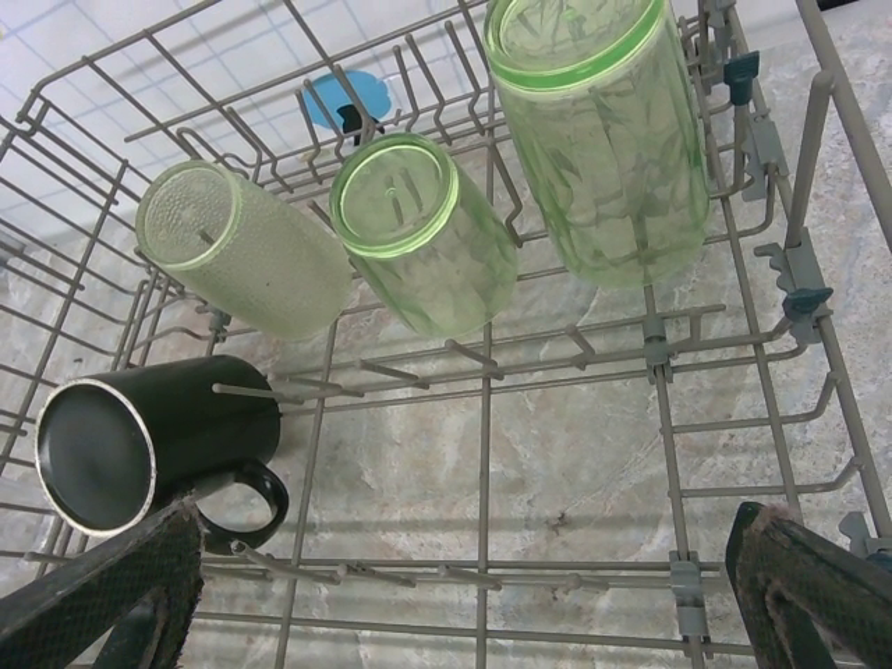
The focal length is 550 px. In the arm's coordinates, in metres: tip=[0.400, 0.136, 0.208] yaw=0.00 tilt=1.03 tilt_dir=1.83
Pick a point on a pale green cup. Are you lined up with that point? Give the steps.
Pale green cup: pixel (244, 248)
Where the gripper would land if lowered vertically: (630, 606)
Error right in the image ≈ -0.140 m
Error up in the image ≈ 0.154 m
Image right, in the arm's axes = (cos(yaw), sin(yaw)) = (cos(0.00), sin(0.00)) = (1.000, 0.000)
Image up, in the arm's axes = (-sin(yaw), cos(yaw)) = (0.000, 1.000)
Move = error right * image right + error up * image up = -0.140 * (1.000, 0.000) + 0.154 * (0.000, 1.000) = (-0.140, 0.154) m
Target = tip + move = (0.400, 0.136) + (-0.140, 0.154) = (0.260, 0.290) m
Length of the move = sqrt((-0.140)^2 + 0.154^2) = 0.208 m
Lined up (within 0.02 m)? 0.208 >= 0.02, so no
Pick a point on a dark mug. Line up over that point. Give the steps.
Dark mug: pixel (140, 439)
Where the gripper would land if lowered vertically: (630, 606)
Error right in the image ≈ -0.197 m
Error up in the image ≈ 0.068 m
Image right, in the arm's axes = (cos(yaw), sin(yaw)) = (cos(0.00), sin(0.00)) = (1.000, 0.000)
Image up, in the arm's axes = (-sin(yaw), cos(yaw)) = (0.000, 1.000)
Move = error right * image right + error up * image up = -0.197 * (1.000, 0.000) + 0.068 * (0.000, 1.000) = (-0.197, 0.068) m
Target = tip + move = (0.400, 0.136) + (-0.197, 0.068) = (0.203, 0.204) m
Length of the move = sqrt((-0.197)^2 + 0.068^2) = 0.208 m
Already lined up (within 0.02 m)? 0.208 >= 0.02, so no
